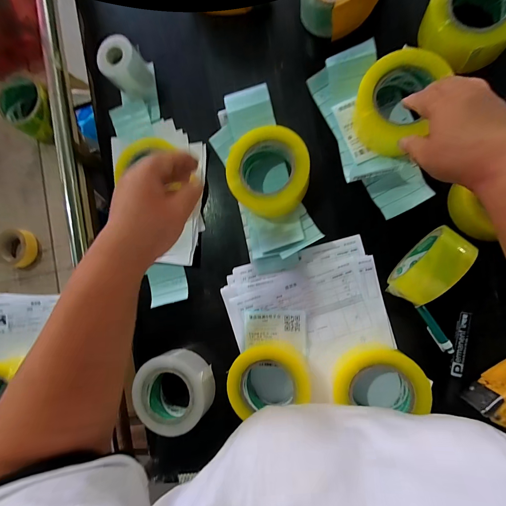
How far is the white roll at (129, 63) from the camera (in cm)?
48.1
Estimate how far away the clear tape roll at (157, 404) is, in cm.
46.2
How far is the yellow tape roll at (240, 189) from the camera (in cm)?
42.5
